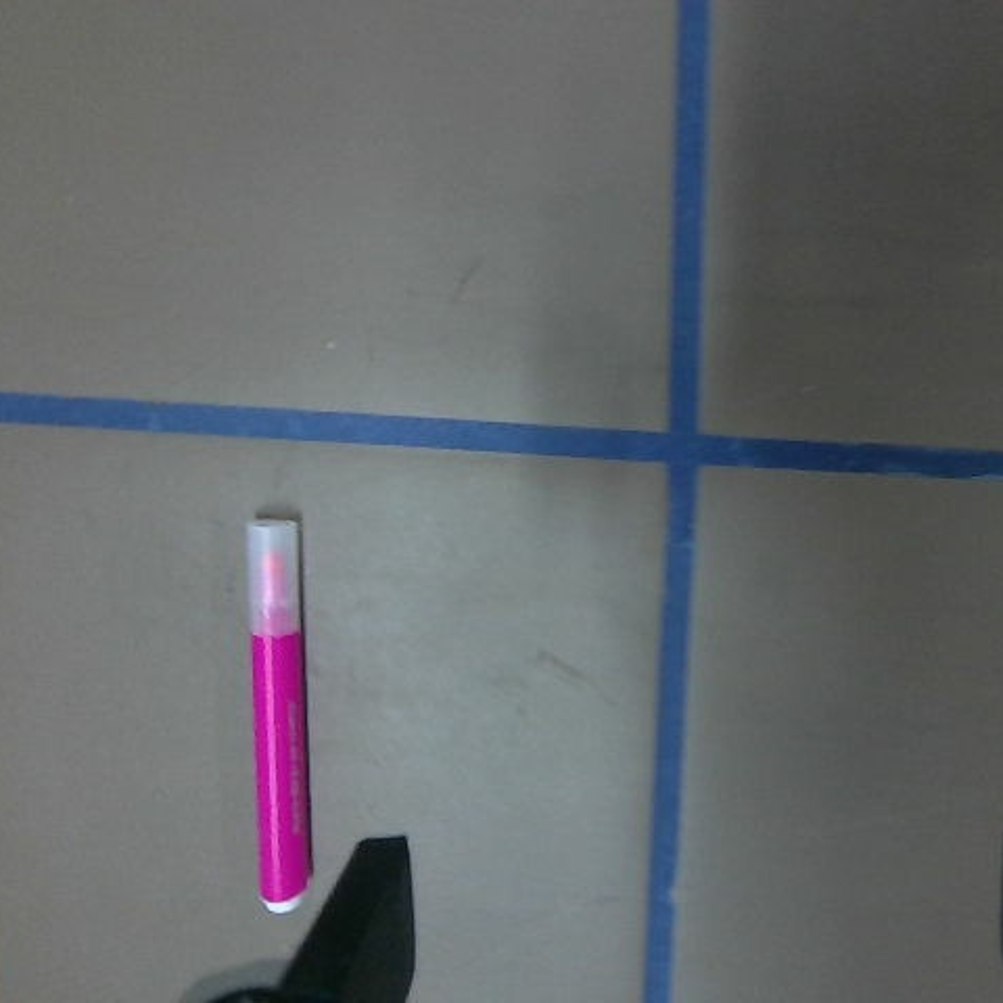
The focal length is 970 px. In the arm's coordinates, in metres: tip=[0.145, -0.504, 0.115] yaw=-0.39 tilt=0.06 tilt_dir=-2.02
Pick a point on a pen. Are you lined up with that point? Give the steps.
Pen: at (276, 721)
Going straight down, the gripper lands at: (668, 621)
Error right in the picture ≈ -0.121 m
Error up in the picture ≈ -0.031 m
Picture right, in the arm's axes = (cos(yaw), sin(yaw)) = (cos(-0.39), sin(-0.39)) = (0.925, -0.380)
Picture up, in the arm's axes = (-sin(yaw), cos(yaw)) = (0.380, 0.925)
Move = error right × picture right + error up × picture up = -0.121 × (0.925, -0.380) + (-0.031) × (0.380, 0.925) = (-0.124, 0.017) m
New position = tip + move = (0.145, -0.504) + (-0.124, 0.017) = (0.021, -0.487) m
Length of the move = √((-0.124)² + 0.017²) = 0.125 m
Lined up (within 0.02 m)? 0.125 ≥ 0.02, so no
